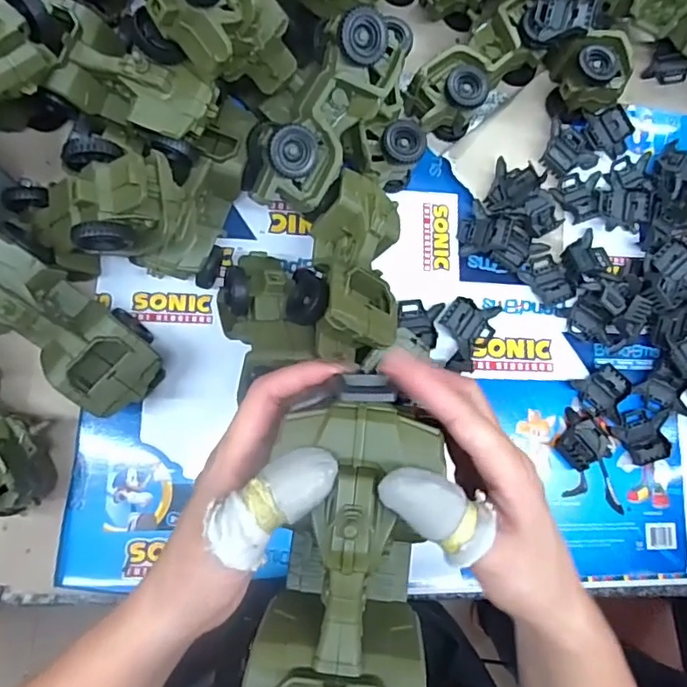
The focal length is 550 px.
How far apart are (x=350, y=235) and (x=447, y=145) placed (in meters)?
0.191

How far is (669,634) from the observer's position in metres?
0.814

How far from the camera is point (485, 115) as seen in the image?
2.095 feet

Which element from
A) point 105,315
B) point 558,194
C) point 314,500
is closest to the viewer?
point 314,500

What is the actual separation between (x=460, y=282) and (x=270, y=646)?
0.438m

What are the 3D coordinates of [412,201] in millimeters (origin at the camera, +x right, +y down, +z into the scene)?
(78, -158, 609)

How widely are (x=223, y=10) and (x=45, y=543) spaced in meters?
0.484

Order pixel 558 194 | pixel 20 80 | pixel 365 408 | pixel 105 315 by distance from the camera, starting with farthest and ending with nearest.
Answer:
pixel 558 194 > pixel 105 315 > pixel 20 80 > pixel 365 408

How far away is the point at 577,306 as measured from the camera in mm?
598

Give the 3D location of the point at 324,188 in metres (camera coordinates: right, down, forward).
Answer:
(-0.016, -0.141, 0.500)

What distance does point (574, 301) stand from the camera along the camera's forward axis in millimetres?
597

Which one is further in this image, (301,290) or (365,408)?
(301,290)

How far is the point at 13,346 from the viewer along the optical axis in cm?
54.9

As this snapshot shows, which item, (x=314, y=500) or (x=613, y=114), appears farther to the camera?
(x=613, y=114)

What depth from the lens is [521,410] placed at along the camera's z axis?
586 mm

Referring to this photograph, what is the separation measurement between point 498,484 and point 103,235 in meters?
0.362

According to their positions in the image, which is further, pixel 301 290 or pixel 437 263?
pixel 437 263

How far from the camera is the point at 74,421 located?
0.546 metres

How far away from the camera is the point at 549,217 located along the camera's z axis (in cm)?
59.7

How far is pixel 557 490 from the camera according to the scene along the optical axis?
0.577 m

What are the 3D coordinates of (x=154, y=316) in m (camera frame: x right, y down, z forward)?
(-0.190, -0.027, 0.568)

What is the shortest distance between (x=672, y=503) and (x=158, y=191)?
23.64 inches

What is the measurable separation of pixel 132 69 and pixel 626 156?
1.750ft
